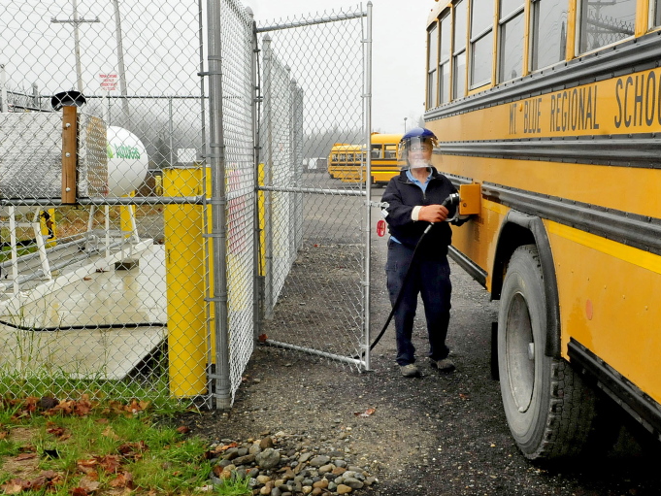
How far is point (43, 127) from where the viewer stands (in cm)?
433

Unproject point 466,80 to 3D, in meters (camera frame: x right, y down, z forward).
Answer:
(1.02, -1.26, 5.65)

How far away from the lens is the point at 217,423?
172 inches

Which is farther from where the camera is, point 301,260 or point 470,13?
point 301,260

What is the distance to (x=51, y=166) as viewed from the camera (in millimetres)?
4349

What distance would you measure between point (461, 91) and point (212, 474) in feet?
12.0

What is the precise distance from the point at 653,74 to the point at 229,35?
2.96 metres

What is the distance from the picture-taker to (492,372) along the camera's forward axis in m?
4.99

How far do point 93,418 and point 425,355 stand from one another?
2.53 meters

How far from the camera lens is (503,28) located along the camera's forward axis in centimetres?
452

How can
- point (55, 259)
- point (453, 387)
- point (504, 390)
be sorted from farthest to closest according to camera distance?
point (55, 259) → point (453, 387) → point (504, 390)

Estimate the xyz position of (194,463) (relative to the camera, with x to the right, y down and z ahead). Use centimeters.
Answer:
(-66, 105, 375)

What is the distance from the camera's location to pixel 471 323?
22.6 ft

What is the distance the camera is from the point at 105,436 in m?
3.99

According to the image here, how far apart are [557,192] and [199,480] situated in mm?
2098

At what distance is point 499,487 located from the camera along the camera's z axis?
349cm

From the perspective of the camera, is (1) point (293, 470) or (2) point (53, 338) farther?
(2) point (53, 338)

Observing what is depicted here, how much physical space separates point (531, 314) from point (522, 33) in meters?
1.53

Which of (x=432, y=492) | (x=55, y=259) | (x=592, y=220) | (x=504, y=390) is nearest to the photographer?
(x=592, y=220)

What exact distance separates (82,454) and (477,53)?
11.8 feet

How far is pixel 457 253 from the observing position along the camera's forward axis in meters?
5.98

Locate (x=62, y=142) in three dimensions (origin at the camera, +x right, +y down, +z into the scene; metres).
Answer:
(-1.48, -0.58, 4.31)
